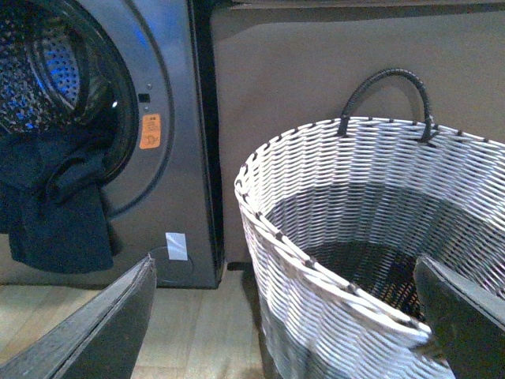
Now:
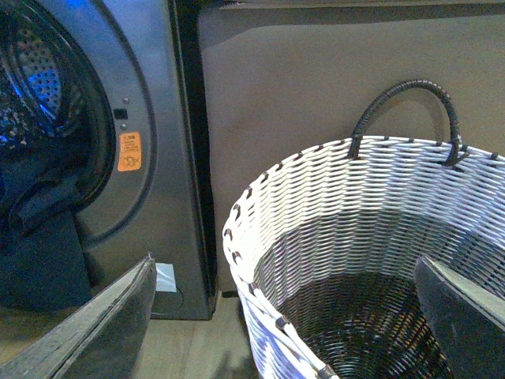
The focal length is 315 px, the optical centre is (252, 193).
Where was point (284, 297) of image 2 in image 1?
hidden
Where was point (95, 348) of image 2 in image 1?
on the gripper
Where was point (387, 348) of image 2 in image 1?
hidden
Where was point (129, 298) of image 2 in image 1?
on the gripper
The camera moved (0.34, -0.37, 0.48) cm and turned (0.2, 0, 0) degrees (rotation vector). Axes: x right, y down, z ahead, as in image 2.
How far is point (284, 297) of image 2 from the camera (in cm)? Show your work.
Match in image 1: hidden, so can't triangulate
Depth by eye ≈ 50.1 cm
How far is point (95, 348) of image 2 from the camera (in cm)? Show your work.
Match in image 1: it moves with the camera, so can't triangulate
Depth by eye ≈ 6.7 cm
